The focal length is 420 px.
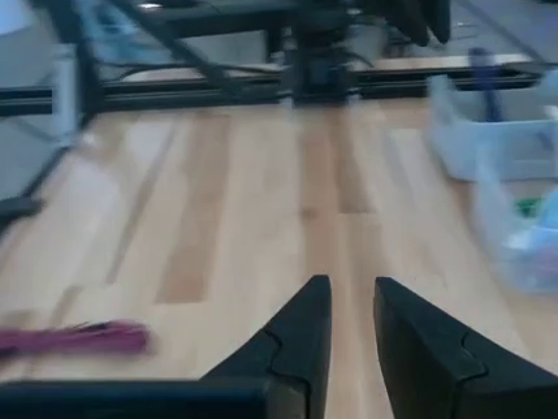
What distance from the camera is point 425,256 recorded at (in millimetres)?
399

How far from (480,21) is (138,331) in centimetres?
425.0

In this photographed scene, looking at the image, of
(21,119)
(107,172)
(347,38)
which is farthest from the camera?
(21,119)

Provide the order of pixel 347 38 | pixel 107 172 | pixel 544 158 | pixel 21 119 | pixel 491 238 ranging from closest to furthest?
1. pixel 491 238
2. pixel 544 158
3. pixel 107 172
4. pixel 347 38
5. pixel 21 119

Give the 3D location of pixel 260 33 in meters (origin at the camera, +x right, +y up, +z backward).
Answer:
(-0.040, 0.410, -0.996)

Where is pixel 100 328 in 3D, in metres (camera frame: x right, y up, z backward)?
(-0.144, -0.097, -0.351)

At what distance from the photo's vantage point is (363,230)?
43.7 centimetres

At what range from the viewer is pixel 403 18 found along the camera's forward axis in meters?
0.380

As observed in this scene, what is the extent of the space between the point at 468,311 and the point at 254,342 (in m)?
0.329

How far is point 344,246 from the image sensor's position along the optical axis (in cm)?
42.1

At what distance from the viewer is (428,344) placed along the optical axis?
6.7 centimetres

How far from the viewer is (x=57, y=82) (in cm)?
64.0

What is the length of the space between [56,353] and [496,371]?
37.6cm

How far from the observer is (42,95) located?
0.737 m

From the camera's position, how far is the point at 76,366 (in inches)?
13.50

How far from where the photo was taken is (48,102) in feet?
2.377

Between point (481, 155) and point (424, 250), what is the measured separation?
0.352ft

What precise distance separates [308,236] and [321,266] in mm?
45

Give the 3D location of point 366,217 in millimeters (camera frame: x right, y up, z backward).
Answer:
(95, -9, -452)

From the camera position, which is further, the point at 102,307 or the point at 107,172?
the point at 107,172

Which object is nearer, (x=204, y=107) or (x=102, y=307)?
(x=102, y=307)

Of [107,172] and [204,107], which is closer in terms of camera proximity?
[107,172]

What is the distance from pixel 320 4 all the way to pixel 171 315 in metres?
0.479
